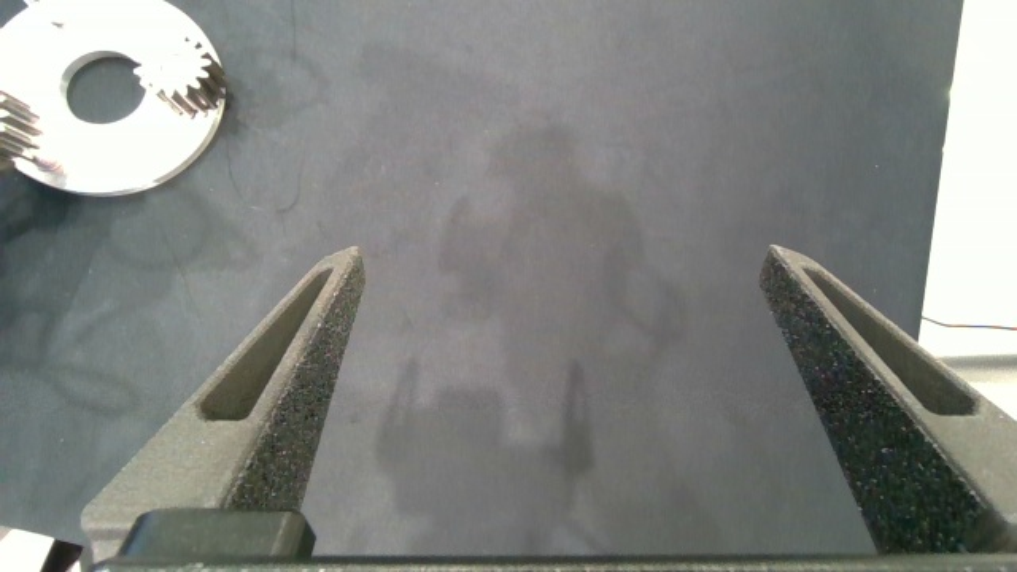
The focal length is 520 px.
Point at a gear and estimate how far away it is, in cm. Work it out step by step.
Location: (185, 77)
Edge pixels: (159, 97), (218, 65)
Span in pixels = sqrt((218 - 159)^2 + (97 - 65)^2) = 67 px
Physical span: about 3.8 cm
Distance = focal length * physical span / span in pixels = 520 * 3.8 / 67 = 29.5 cm
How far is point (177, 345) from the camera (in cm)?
31.0
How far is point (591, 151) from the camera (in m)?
0.362
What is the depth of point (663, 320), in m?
0.348
